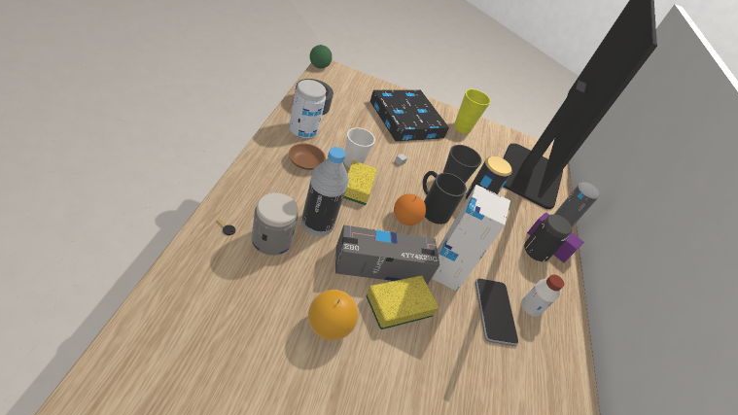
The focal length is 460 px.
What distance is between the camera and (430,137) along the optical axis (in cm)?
125.5

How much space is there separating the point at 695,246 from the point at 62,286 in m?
1.597

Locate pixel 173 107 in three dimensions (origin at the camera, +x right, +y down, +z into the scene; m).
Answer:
(-0.882, -0.453, 2.051)

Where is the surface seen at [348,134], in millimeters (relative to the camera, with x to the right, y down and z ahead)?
(-47, -170, 1057)

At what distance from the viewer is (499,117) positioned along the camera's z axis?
276.3 centimetres

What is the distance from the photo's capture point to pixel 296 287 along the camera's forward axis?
0.829 metres

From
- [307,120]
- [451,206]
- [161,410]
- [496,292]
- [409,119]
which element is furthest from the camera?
[409,119]

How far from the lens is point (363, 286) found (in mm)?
869

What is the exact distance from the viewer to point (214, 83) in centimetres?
225.2

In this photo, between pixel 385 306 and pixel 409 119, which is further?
pixel 409 119

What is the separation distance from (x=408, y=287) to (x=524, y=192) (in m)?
0.509

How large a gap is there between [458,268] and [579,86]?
54.9 centimetres

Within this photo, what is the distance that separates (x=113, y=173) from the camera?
171.0 cm

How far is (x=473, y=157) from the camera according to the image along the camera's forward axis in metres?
1.120

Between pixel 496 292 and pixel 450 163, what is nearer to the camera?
pixel 496 292

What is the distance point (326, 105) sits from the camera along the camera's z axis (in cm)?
119.0

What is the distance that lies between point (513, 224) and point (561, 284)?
25.5 centimetres

